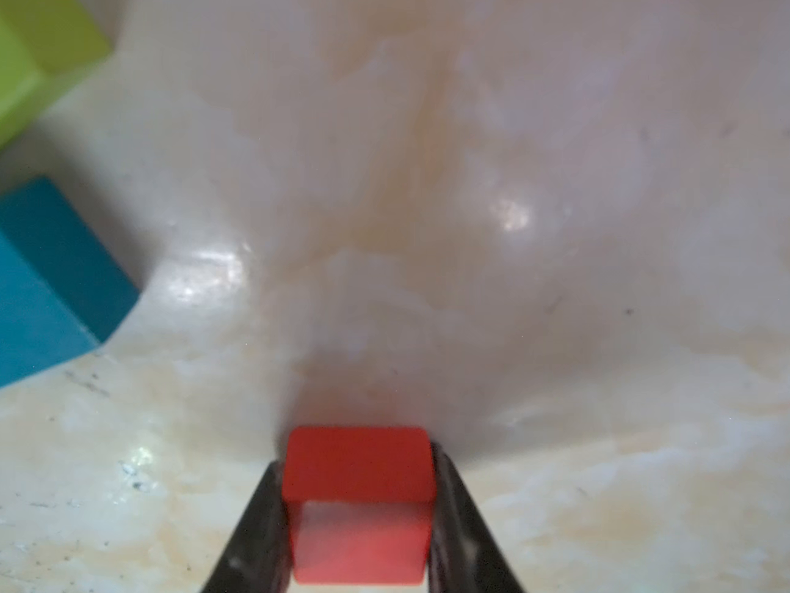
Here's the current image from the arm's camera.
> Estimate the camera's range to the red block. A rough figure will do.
83 mm
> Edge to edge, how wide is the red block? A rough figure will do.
29 mm
